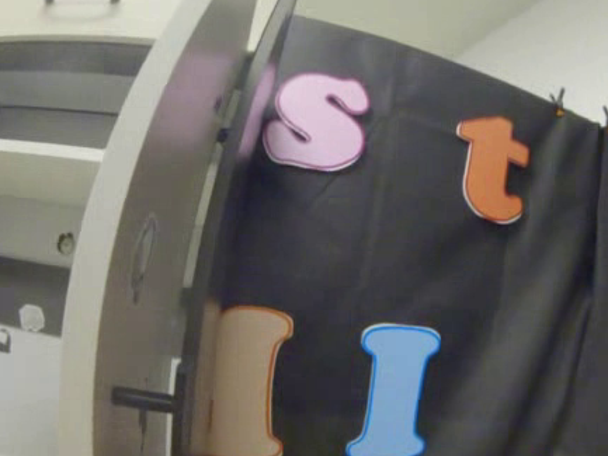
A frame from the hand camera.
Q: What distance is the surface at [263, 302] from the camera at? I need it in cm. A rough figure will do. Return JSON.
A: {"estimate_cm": 76}
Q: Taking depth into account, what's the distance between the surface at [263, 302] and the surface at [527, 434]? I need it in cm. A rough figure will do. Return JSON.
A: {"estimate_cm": 60}
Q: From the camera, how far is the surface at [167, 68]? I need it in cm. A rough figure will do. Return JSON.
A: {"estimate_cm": 20}
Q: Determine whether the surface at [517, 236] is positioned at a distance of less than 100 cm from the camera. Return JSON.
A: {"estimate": true}
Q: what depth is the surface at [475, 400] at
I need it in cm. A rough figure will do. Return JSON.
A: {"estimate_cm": 74}
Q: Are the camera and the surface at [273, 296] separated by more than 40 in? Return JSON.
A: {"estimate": false}
